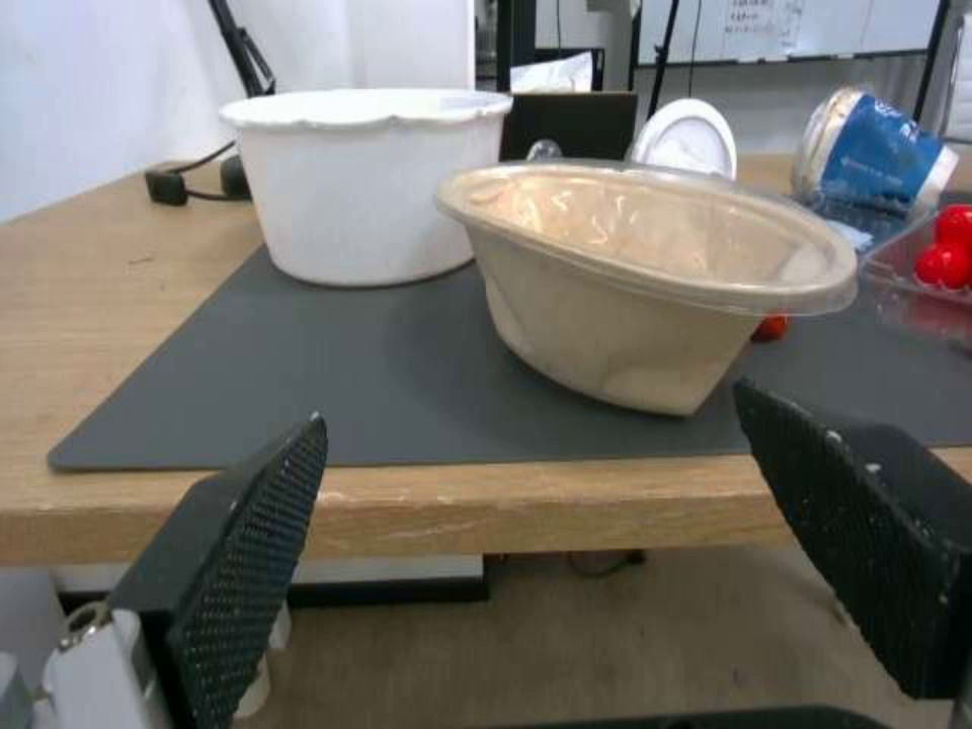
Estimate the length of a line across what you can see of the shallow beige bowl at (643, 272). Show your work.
True size ≈ 13.2 cm
Edge pixels: (626, 407), (657, 171)
Apparent size = √((657 - 626)² + (407 - 171)²) = 238 px
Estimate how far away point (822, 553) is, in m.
0.091
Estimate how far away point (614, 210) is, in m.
0.305
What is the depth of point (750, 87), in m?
2.500
